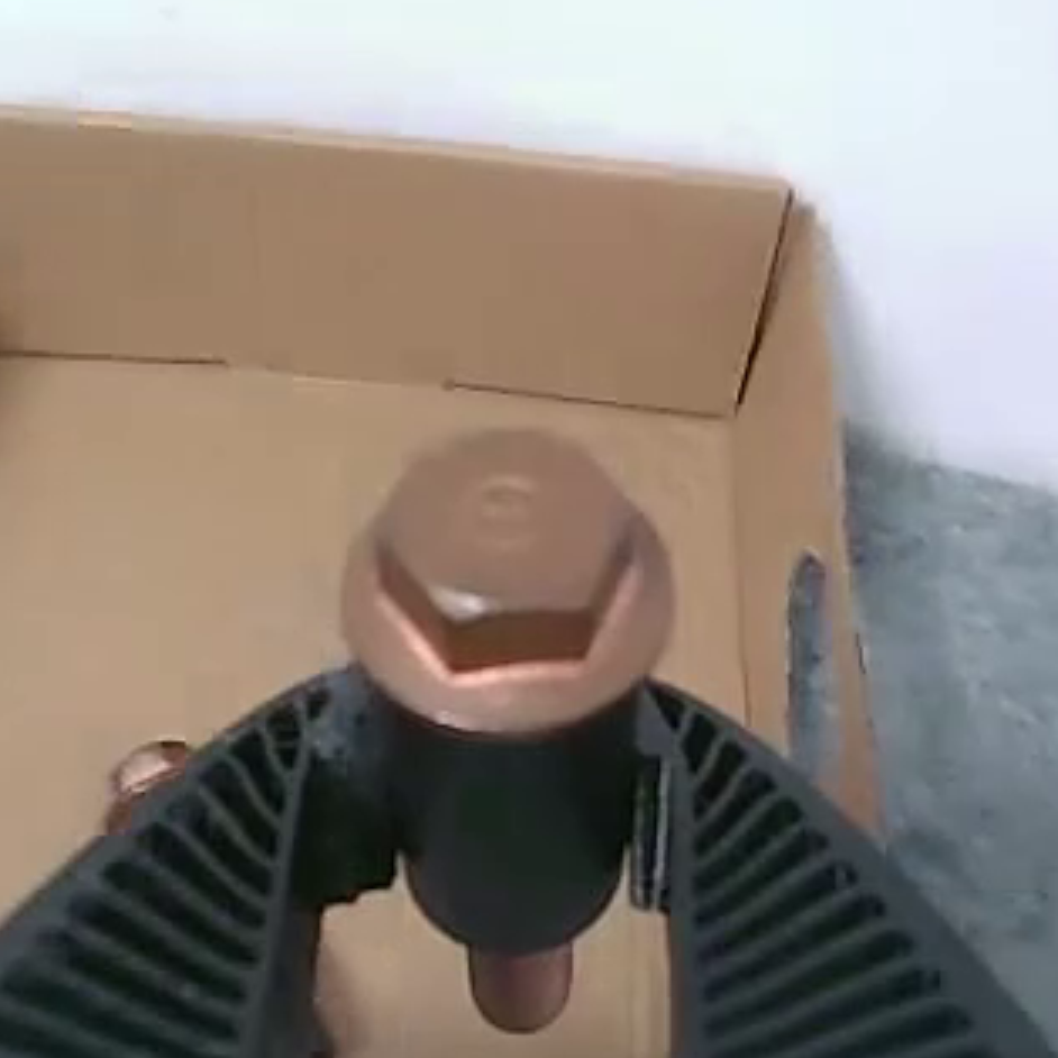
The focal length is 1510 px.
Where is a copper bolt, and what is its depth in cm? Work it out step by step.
Position in the image: (507, 577)
Opposite edges: (390, 692), (619, 488)
Span in pixels = √((619 − 390)² + (692 − 488)²) = 307 px
Real span ≈ 2.1 cm
Depth = focal length × real span ÷ span in pixels = 1510 × 2.1 ÷ 307 = 10.3 cm
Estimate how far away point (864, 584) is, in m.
0.339
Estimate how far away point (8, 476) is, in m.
0.329
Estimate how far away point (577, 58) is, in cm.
30.5
